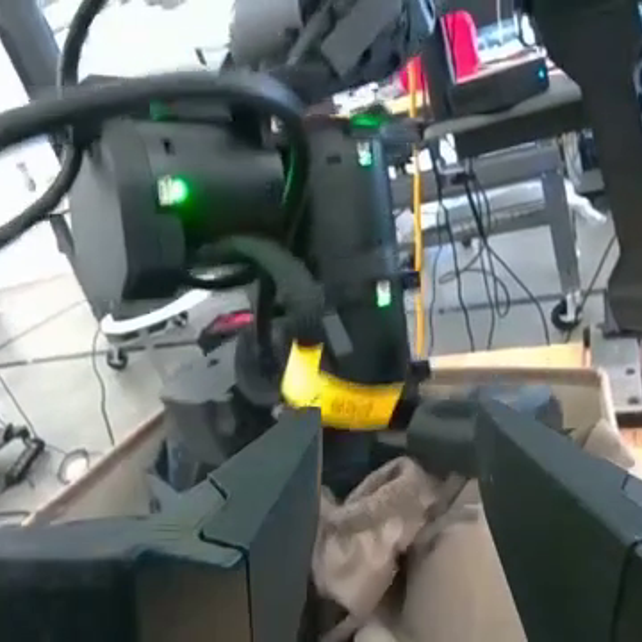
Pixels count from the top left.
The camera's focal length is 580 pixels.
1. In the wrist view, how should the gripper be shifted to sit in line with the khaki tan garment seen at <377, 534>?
Left: 0.1 cm, down: 10.6 cm.
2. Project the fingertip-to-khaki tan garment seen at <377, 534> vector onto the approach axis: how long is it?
About 9.8 cm.
